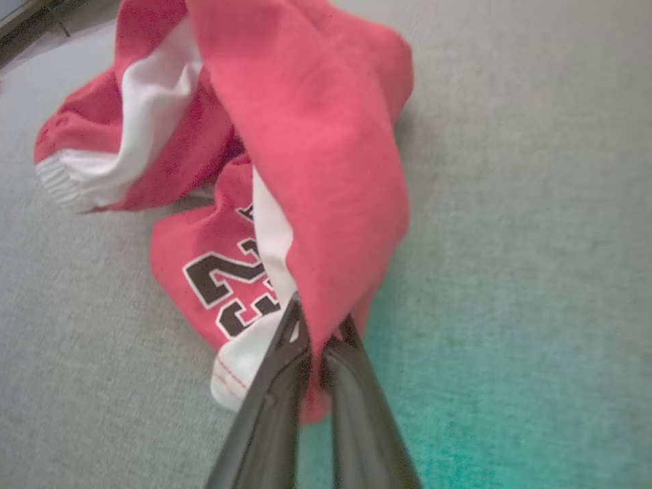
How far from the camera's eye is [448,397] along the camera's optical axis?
0.105 metres

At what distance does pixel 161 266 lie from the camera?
0.136m

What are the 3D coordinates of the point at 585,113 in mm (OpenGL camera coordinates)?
(117, 59, -156)

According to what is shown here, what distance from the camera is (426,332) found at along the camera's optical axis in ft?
0.383

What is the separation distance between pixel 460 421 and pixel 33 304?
20.7 cm

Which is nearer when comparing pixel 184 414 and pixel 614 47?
pixel 184 414

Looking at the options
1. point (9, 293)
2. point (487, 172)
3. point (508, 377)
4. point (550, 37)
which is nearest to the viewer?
point (508, 377)

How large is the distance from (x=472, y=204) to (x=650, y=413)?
0.088 metres

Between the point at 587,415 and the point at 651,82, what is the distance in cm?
16.2

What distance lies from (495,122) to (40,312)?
0.797 feet

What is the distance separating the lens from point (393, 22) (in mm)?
242

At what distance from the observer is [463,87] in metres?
0.182

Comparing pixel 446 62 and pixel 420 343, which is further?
pixel 446 62

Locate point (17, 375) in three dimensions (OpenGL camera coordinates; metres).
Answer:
(-0.149, -0.063, -0.146)

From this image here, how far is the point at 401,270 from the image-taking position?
130 mm

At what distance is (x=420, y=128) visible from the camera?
170mm

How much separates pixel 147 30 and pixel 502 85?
0.165 m

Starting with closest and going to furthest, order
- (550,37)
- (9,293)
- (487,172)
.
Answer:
1. (487,172)
2. (9,293)
3. (550,37)

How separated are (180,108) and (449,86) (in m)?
0.136

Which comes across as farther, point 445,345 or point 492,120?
point 492,120

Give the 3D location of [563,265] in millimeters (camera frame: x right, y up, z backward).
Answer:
(84, -8, -120)

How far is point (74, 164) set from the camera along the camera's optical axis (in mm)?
117

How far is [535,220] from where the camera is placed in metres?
0.131
